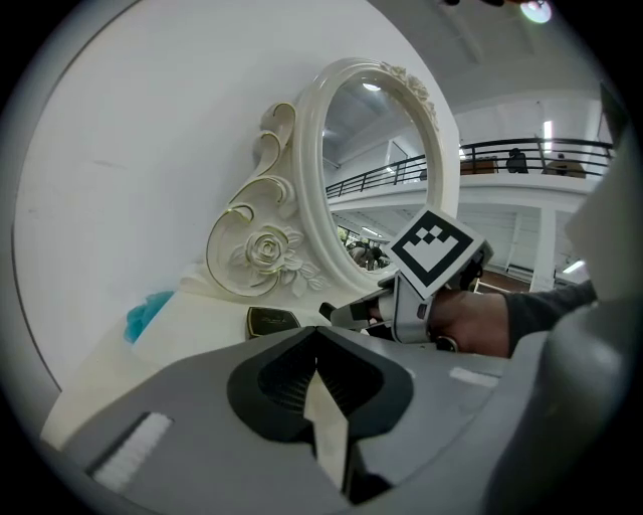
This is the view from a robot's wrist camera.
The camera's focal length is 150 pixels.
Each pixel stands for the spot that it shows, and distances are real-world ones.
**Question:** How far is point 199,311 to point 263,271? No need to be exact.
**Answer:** 11 centimetres.

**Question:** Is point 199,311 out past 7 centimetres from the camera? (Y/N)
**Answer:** Y.

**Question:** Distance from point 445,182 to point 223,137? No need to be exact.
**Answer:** 65 centimetres.

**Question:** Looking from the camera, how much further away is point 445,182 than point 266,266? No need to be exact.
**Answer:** 20 centimetres.

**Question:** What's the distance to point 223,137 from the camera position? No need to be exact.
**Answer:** 18 centimetres.

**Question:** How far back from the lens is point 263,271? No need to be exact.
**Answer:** 21 centimetres.

